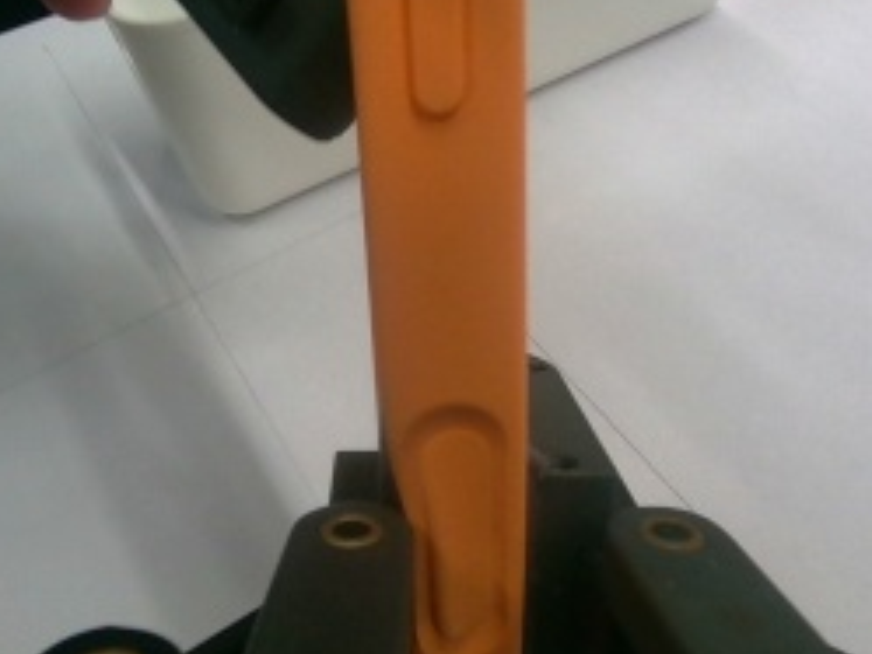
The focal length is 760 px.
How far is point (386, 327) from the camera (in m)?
0.071
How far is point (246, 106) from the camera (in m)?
0.274
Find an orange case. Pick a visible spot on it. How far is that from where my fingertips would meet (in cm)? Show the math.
Where the fingertips would meet: at (451, 418), depth ≈ 11.2 cm
Orange case: at (436, 1), depth ≈ 6.3 cm
Forward = object depth - fingertip depth = 6.3 - 11.2 = -4.9 cm
Right of the fingertips ≈ -0.5 cm
Down from the fingertips ≈ -3.8 cm
Distance = √(forward² + right² + down²) = √((-4.9)² + (-0.5)² + (-3.8)²) = 6.2 cm
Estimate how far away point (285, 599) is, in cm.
6.5
